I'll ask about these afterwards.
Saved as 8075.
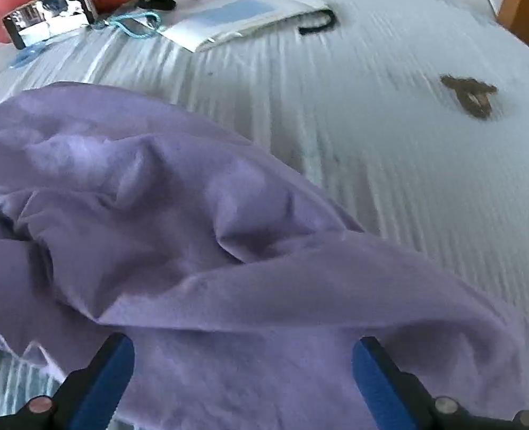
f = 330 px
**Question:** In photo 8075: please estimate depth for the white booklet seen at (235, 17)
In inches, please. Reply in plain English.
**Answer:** Along the camera's viewing axis, the white booklet seen at (235, 17) is 12.7 inches out.

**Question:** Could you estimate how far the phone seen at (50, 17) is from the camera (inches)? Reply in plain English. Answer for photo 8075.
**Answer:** Relative to the camera, the phone seen at (50, 17) sits at a depth of 13.4 inches.

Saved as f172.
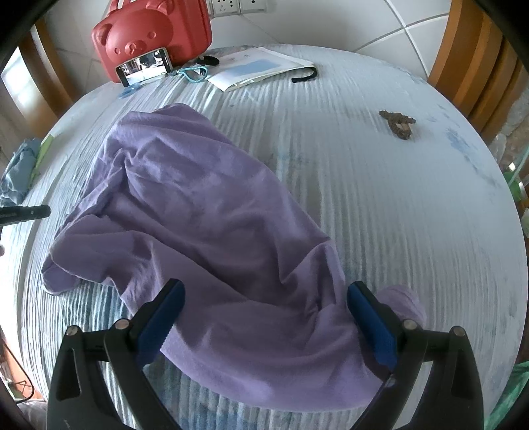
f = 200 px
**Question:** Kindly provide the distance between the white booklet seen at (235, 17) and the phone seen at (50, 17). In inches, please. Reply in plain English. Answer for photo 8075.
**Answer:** The Euclidean distance from the white booklet seen at (235, 17) to the phone seen at (50, 17) measures 11.4 inches.

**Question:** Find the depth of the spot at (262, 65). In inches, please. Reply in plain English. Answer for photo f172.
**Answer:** The z-distance from the camera to the spot at (262, 65) is 12.2 inches.

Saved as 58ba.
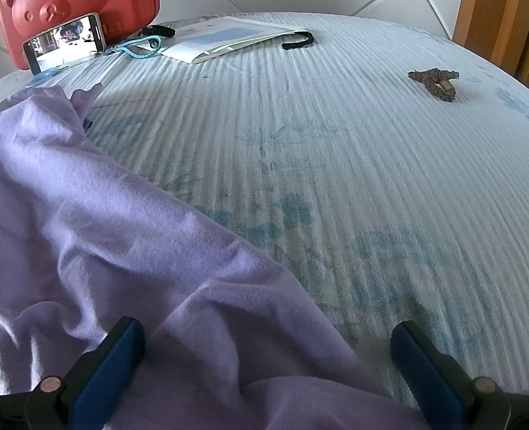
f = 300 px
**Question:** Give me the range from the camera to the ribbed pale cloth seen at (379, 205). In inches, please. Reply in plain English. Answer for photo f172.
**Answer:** The image puts the ribbed pale cloth seen at (379, 205) at a depth of 7.1 inches.

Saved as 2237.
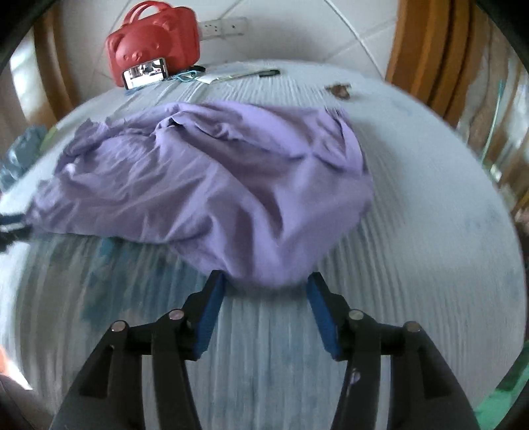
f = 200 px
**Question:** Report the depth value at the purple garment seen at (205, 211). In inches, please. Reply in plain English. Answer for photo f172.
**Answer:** The distance from the camera to the purple garment seen at (205, 211) is 6.7 inches.

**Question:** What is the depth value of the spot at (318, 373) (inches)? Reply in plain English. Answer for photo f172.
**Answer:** The image puts the spot at (318, 373) at a depth of 3.3 inches.

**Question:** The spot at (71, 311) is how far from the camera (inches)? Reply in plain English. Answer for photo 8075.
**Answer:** In camera coordinates, the spot at (71, 311) has a depth of 5.7 inches.

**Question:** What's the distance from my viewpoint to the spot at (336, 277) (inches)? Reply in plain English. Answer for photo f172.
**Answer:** Judging by eye, the spot at (336, 277) is 4.7 inches from the camera.

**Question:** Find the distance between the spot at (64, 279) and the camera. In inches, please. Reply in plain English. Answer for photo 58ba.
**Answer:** The image puts the spot at (64, 279) at a depth of 4.5 inches.

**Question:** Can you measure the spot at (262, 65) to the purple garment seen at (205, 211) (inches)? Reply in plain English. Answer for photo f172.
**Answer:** Straight-line distance, the spot at (262, 65) to the purple garment seen at (205, 211): 13.0 inches.

